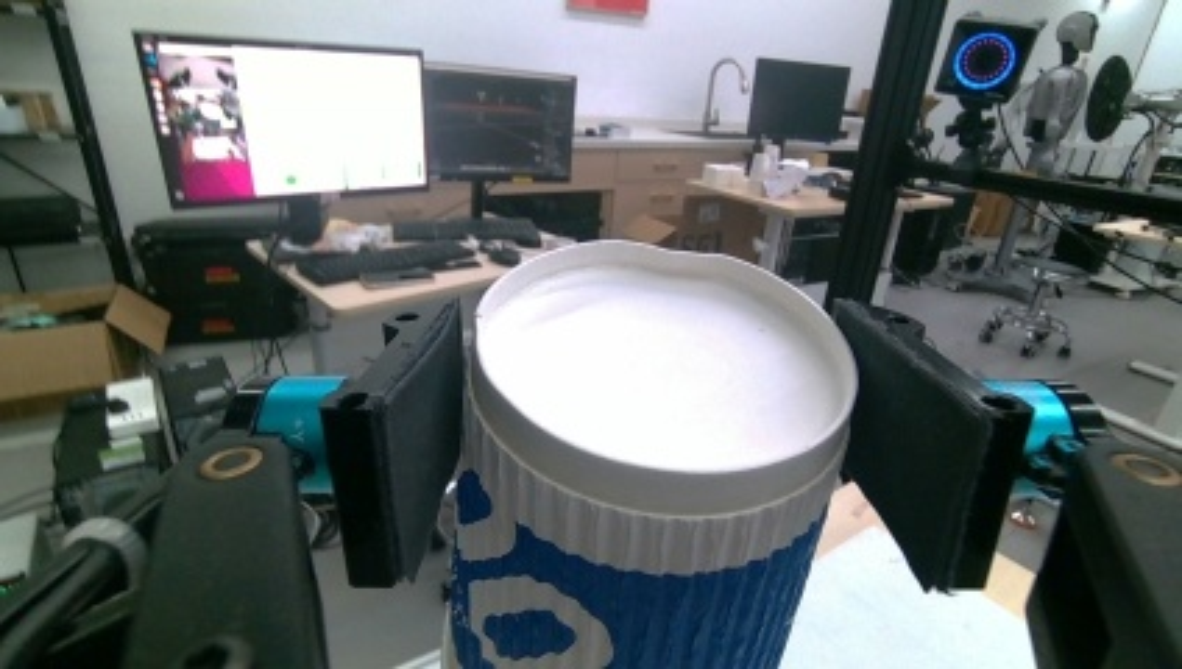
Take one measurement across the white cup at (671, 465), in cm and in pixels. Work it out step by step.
Real size ≈ 5.4 cm
Edge pixels: (463, 448), (838, 480)
Size in pixels = sqrt((838 - 463)^2 + (480 - 448)^2) = 376 px
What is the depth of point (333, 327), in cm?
169.1
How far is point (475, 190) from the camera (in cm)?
194.5
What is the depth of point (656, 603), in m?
0.079
